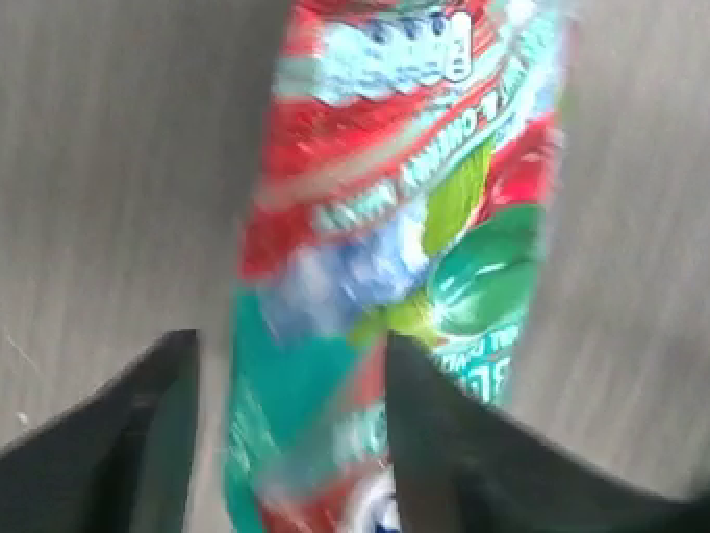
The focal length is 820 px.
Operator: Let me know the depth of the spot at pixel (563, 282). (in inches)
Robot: 10.4 inches
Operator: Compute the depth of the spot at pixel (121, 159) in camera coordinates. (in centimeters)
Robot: 22.7 centimeters
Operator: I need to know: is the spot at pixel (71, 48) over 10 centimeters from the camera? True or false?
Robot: true
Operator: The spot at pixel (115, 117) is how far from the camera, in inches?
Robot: 8.7 inches
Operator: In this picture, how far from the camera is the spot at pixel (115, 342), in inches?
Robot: 9.7 inches
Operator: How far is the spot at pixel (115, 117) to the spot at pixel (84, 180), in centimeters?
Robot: 2.0 centimeters
